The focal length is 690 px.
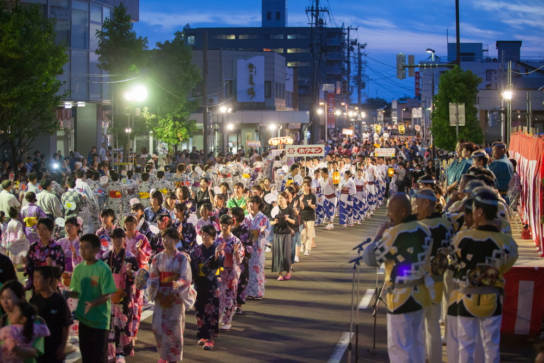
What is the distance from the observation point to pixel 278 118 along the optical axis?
5572 centimetres

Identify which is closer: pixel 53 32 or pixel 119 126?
pixel 53 32

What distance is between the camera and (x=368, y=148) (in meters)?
52.5

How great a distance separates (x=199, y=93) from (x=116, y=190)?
1530 inches

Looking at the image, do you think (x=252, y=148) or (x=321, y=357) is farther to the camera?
(x=252, y=148)

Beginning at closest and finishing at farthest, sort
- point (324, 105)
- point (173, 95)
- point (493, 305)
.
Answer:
point (493, 305), point (173, 95), point (324, 105)

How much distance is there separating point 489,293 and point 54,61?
17699 mm

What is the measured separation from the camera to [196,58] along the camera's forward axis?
56.1 metres

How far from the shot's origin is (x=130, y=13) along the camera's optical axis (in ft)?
125

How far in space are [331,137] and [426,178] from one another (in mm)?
62053

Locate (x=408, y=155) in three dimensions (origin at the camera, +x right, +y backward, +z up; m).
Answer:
(8.03, -40.22, 1.53)

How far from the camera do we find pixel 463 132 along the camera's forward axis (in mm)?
27531

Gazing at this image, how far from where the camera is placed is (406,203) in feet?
20.6

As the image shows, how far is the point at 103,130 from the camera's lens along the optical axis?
35594 mm

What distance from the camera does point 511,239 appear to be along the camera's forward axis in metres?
6.28

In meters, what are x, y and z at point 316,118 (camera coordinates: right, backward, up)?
(4.46, -68.19, 6.22)

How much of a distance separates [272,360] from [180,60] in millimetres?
31253

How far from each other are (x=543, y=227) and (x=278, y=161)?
13.2 meters

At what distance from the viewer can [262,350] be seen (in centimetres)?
860

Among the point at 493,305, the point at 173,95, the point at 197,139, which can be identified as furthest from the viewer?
the point at 197,139

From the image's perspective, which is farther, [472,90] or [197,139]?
[197,139]

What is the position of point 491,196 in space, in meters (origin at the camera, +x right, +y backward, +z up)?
(2.00, -6.23, -0.14)

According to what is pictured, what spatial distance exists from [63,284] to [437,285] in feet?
14.2
